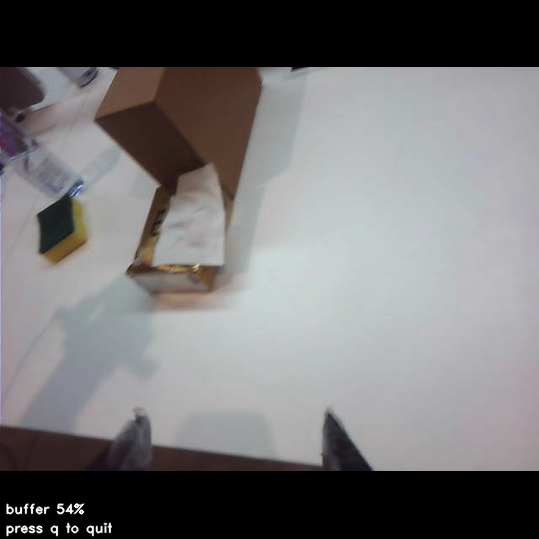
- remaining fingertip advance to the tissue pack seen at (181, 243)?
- 13.6 inches
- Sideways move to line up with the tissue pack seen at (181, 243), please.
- left by 4.3 inches
